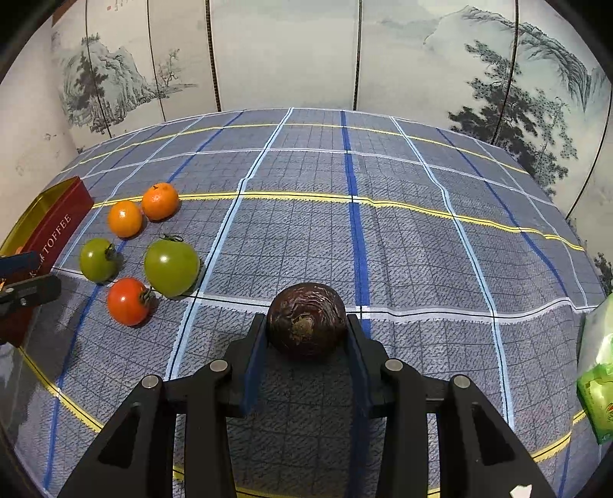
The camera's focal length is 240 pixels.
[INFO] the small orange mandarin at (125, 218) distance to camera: 160 mm
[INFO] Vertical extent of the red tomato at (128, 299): 26 mm
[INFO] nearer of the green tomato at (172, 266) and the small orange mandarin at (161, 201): the green tomato
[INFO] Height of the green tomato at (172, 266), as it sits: 33 mm
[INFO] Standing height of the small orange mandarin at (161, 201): 27 mm
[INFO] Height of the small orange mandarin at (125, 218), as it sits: 29 mm
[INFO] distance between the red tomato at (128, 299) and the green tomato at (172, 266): 37 mm
